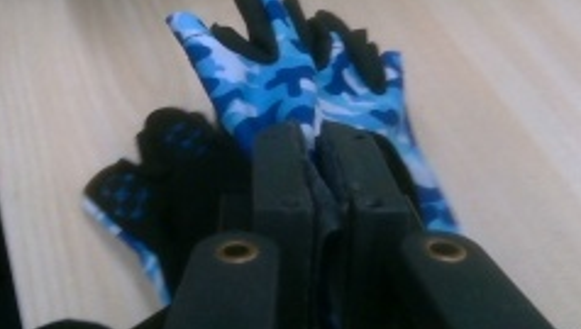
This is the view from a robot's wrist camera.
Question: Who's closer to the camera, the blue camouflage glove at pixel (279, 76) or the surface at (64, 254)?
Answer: I'd say the blue camouflage glove at pixel (279, 76).

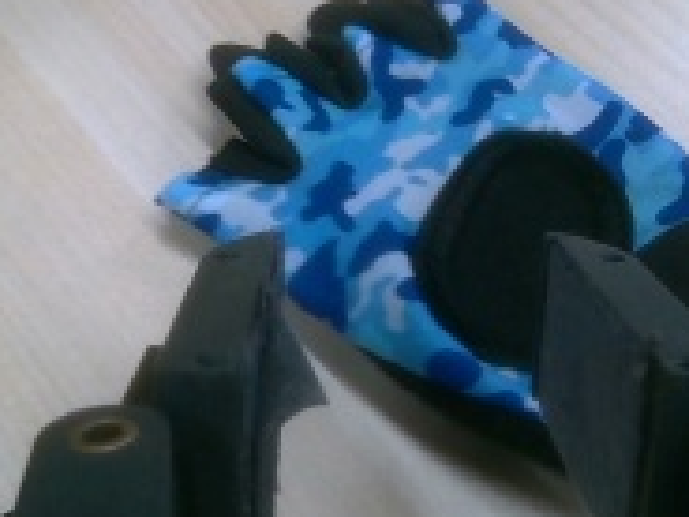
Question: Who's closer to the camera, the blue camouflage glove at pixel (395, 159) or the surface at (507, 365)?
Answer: I'd say the surface at (507, 365).

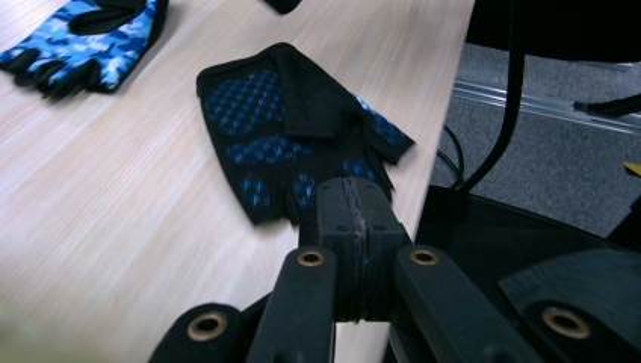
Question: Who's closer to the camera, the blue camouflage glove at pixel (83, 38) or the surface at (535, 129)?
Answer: I'd say the blue camouflage glove at pixel (83, 38).

